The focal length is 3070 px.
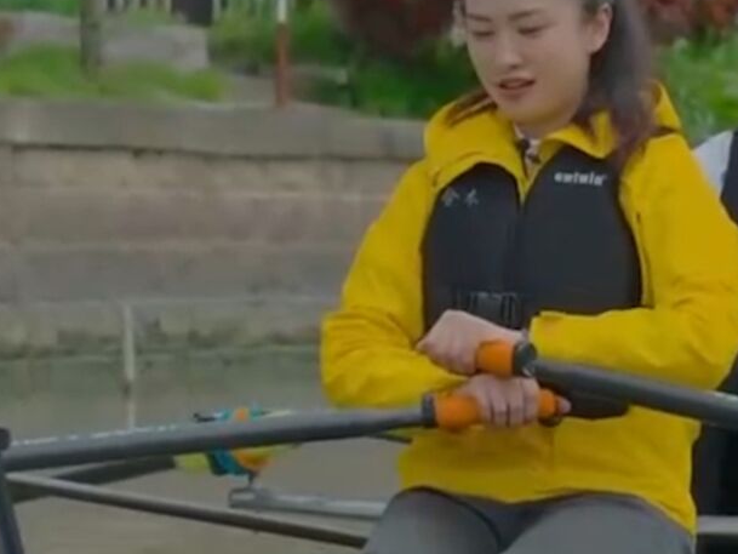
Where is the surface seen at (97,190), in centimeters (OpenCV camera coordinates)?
(-128, -41, 1459)

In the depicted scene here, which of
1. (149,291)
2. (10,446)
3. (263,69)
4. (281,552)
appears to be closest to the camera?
(10,446)

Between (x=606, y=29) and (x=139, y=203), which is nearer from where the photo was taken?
(x=606, y=29)

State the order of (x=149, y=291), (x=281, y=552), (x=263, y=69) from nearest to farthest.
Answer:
(x=281, y=552) → (x=149, y=291) → (x=263, y=69)

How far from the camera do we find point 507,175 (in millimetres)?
5011

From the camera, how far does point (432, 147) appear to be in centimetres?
514

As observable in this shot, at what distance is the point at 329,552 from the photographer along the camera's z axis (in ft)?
25.9

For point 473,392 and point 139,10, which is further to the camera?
point 139,10

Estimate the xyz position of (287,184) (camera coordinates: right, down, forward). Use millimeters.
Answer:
(-415, -472, 15788)

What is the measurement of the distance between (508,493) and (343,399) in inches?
12.7

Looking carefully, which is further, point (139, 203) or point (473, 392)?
point (139, 203)

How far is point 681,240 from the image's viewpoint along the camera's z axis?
4.87 metres

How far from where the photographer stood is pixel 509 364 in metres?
4.67

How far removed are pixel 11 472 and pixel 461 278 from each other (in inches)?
31.3

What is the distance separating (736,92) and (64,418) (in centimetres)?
1079

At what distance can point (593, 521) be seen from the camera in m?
4.79

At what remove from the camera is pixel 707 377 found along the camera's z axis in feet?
16.1

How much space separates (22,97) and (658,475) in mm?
9998

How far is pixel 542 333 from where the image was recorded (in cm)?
484

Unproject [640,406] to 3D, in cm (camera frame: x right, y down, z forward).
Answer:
(42, 20, 479)

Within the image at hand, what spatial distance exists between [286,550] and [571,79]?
3.41m

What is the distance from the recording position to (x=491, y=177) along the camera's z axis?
5.02 metres

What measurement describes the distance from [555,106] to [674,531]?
709mm
